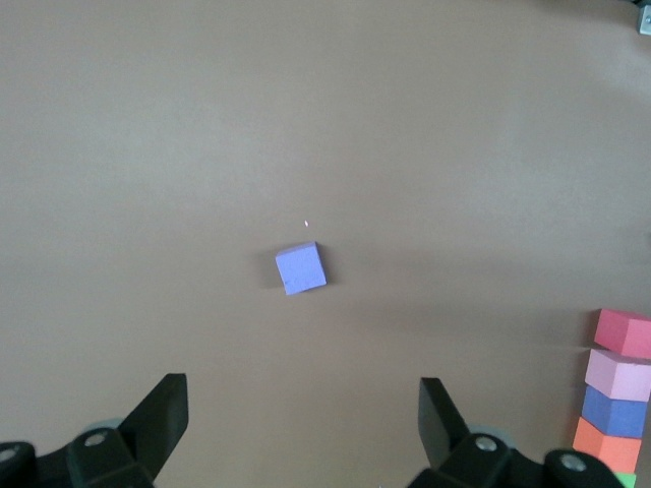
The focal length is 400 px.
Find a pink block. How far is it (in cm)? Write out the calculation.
Location: (623, 330)
Endpoints: (621, 353), (629, 312)
Apparent size = sqrt((629 - 621)^2 + (353 - 312)^2) = 42 px
Actual size ≈ 6.6 cm
Depth = focal length * actual size / apparent size = 400 * 6.6 / 42 = 62.9 cm
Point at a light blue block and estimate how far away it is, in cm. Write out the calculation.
Location: (299, 263)
Endpoints: (294, 247), (307, 288)
Apparent size = sqrt((307 - 294)^2 + (288 - 247)^2) = 43 px
Actual size ≈ 6.4 cm
Depth = focal length * actual size / apparent size = 400 * 6.4 / 43 = 59.5 cm
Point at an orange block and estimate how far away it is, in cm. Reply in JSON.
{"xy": [617, 452], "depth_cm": 62.6}
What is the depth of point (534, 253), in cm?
64.4
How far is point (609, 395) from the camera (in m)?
0.622
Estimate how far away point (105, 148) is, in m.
0.603
